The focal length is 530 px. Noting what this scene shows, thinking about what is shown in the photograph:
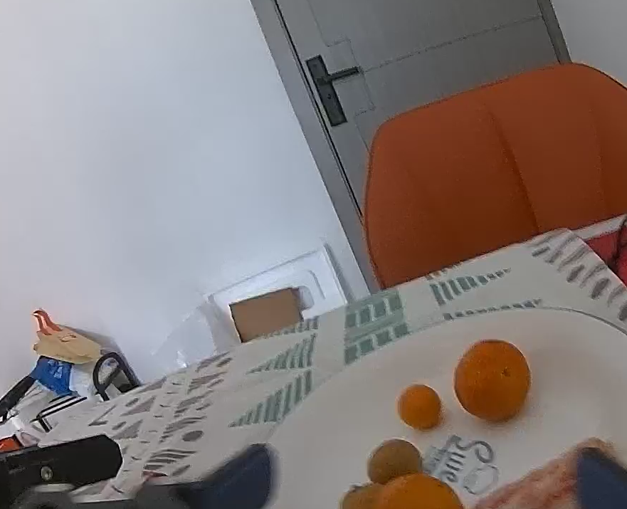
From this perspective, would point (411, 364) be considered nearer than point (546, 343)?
No

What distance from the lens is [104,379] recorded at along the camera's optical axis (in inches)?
71.46

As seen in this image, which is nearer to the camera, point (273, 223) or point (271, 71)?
point (271, 71)

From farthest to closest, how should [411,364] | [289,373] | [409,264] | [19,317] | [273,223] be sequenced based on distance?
1. [19,317]
2. [273,223]
3. [409,264]
4. [289,373]
5. [411,364]

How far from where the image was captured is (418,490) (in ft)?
0.619

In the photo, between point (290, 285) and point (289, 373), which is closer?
point (289, 373)

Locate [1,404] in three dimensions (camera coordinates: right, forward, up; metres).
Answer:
(-1.323, 1.861, -0.548)

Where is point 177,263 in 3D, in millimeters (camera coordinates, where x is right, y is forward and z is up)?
(-481, 1836, -23)

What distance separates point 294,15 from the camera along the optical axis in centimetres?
156.8

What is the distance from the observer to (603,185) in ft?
2.196

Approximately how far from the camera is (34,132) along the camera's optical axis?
177.1 cm

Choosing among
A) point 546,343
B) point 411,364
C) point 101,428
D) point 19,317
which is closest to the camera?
point 546,343

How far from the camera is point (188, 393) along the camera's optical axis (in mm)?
508

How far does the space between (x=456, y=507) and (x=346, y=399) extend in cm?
12.9

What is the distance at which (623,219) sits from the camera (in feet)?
1.472

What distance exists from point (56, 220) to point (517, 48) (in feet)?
5.594

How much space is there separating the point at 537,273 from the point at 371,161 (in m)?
0.381

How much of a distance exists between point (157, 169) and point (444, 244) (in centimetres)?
130.5

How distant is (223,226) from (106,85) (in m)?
0.665

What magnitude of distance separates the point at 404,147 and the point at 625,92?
0.333 metres

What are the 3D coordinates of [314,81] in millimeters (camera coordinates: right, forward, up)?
(-12, 1617, 543)

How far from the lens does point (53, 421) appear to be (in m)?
1.897

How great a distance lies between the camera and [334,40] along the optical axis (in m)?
1.574
